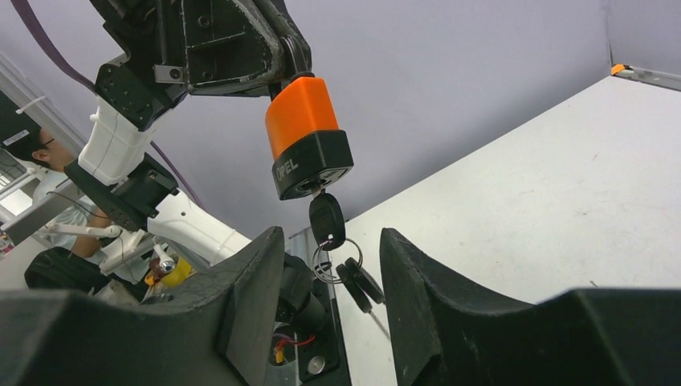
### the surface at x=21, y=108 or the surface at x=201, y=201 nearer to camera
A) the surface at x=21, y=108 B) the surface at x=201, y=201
A) the surface at x=21, y=108

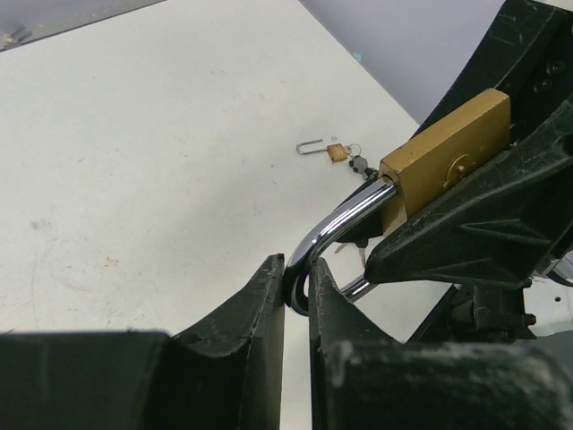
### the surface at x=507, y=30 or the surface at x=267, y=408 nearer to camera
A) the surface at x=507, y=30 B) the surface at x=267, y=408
B) the surface at x=267, y=408

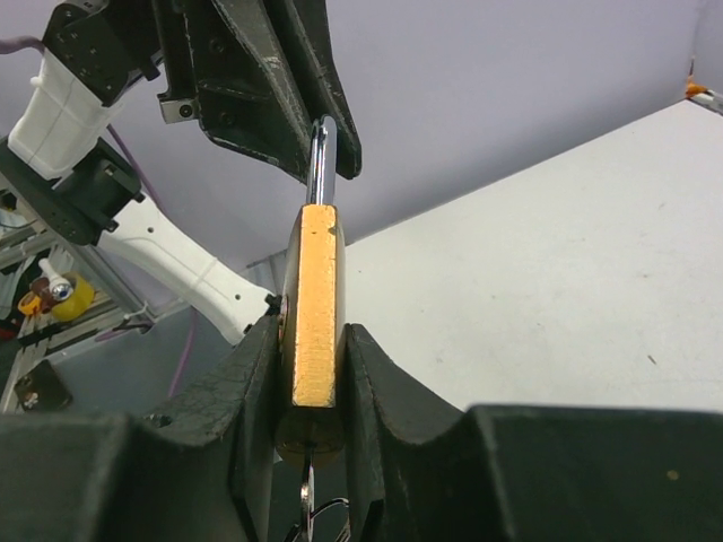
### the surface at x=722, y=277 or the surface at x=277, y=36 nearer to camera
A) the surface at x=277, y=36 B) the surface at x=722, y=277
A) the surface at x=277, y=36

